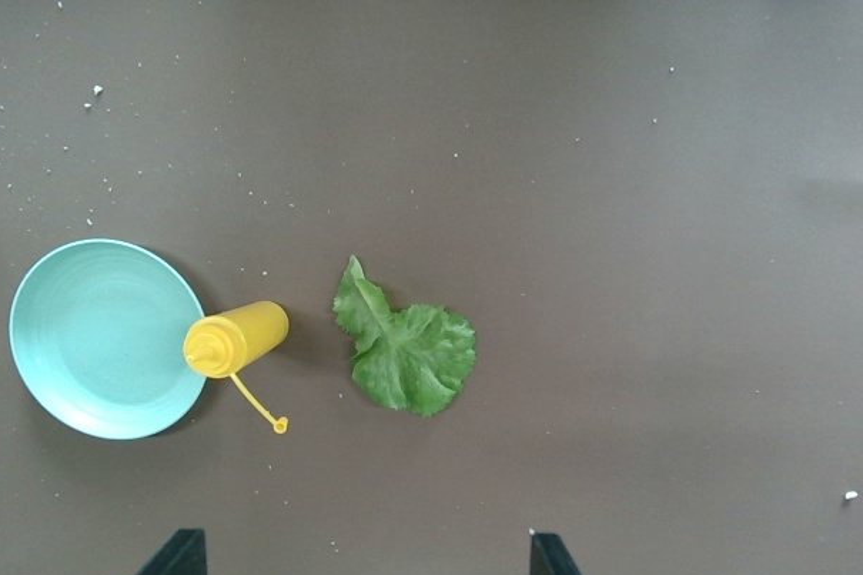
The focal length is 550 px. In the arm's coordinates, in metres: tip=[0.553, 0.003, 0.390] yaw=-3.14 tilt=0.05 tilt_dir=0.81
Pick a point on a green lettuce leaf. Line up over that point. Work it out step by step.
Green lettuce leaf: pixel (414, 360)
Where the gripper would land: (410, 345)
Error right in the picture ≈ 0.004 m
Error up in the picture ≈ -0.014 m
Picture right, in the arm's axes = (cos(yaw), sin(yaw)) = (cos(-3.14), sin(-3.14)) = (-1.000, -0.002)
Picture up, in the arm's axes = (-sin(yaw), cos(yaw)) = (0.002, -1.000)
Move = error right × picture right + error up × picture up = 0.004 × (-1.000, -0.002) + (-0.014) × (0.002, -1.000) = (-0.004, 0.014) m
New position = tip + move = (0.553, 0.003) + (-0.004, 0.014) = (0.549, 0.017) m
Length of the move = √((-0.004)² + 0.014²) = 0.015 m
Lined up to begin with (within 0.02 m)? 0.015 < 0.02, so yes
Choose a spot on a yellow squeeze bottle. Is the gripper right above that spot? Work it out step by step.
Yellow squeeze bottle: pixel (227, 341)
Where the gripper would land: (410, 345)
Error right in the picture ≈ -0.130 m
Error up in the picture ≈ 0.026 m
Picture right, in the arm's axes = (cos(yaw), sin(yaw)) = (cos(-3.14), sin(-3.14)) = (-1.000, -0.002)
Picture up, in the arm's axes = (-sin(yaw), cos(yaw)) = (0.002, -1.000)
Move = error right × picture right + error up × picture up = -0.130 × (-1.000, -0.002) + 0.026 × (0.002, -1.000) = (0.130, -0.026) m
New position = tip + move = (0.553, 0.003) + (0.130, -0.026) = (0.683, -0.023) m
Length of the move = √(0.130² + (-0.026)²) = 0.133 m
Lined up (within 0.02 m)? 0.133 ≥ 0.02, so no
